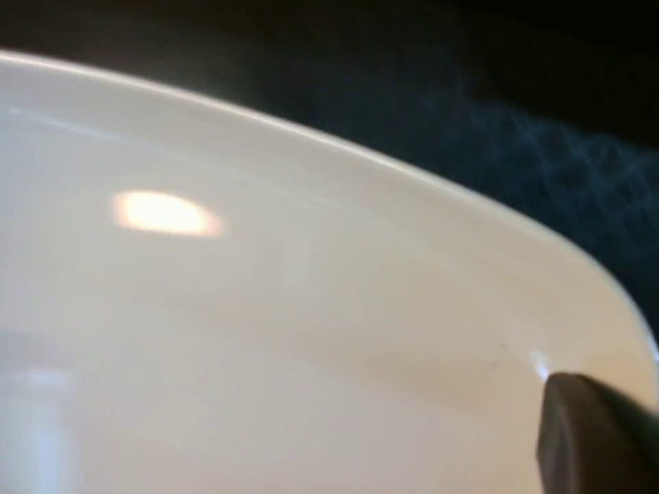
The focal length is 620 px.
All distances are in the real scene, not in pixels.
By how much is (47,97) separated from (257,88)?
0.055m

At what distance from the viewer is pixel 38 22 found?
0.199m

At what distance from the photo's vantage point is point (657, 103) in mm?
161

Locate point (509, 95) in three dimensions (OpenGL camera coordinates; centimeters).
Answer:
(5.0, 4.2, -16.9)

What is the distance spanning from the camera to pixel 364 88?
178 millimetres

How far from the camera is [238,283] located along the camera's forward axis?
18.1cm

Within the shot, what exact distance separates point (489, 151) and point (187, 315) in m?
0.098

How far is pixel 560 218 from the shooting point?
17.0cm

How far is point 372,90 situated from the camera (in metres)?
0.178

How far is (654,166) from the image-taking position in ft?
0.535

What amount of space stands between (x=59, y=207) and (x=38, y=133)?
2.1cm

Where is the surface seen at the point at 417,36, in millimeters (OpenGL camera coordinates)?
(25, 59, -173)

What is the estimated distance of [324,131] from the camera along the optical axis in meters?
0.182

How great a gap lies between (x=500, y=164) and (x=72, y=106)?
0.382 ft

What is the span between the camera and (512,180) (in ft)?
0.564

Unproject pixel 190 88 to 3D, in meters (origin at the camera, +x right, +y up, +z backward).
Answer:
(-0.041, 0.047, -0.191)

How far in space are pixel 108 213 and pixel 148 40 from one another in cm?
5.2

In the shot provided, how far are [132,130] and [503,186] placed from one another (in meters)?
0.103
